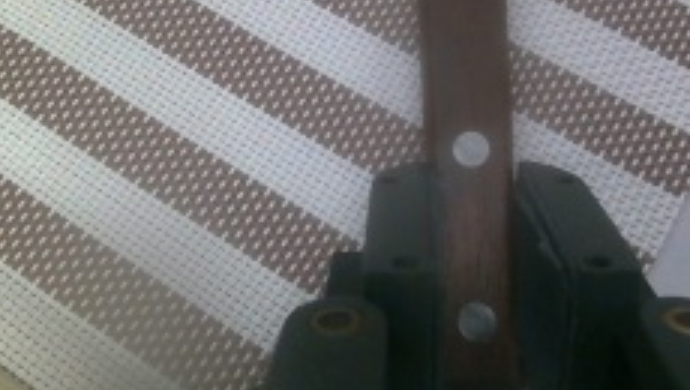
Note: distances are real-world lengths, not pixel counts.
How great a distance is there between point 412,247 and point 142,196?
62 millimetres

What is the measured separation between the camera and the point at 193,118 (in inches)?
4.72

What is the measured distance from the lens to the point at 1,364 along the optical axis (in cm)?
11.3

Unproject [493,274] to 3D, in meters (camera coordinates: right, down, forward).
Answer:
(0.019, 0.010, 0.083)

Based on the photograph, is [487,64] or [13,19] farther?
[13,19]

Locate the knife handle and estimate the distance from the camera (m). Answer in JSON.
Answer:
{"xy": [463, 103], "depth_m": 0.091}

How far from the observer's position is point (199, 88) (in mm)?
121

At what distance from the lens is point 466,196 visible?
0.09 m

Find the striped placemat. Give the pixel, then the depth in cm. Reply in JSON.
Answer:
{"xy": [76, 91], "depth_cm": 12.4}

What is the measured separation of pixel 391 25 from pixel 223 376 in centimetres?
6.7

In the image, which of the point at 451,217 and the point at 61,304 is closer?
the point at 451,217

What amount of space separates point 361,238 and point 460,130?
0.03m

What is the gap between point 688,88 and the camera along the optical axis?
0.355ft

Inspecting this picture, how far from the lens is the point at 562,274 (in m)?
0.07

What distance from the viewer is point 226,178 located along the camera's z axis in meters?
0.12

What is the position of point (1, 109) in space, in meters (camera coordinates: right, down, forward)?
(-0.062, -0.016, 0.125)

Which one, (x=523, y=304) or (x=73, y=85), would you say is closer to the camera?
(x=523, y=304)

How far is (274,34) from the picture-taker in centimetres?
12.1
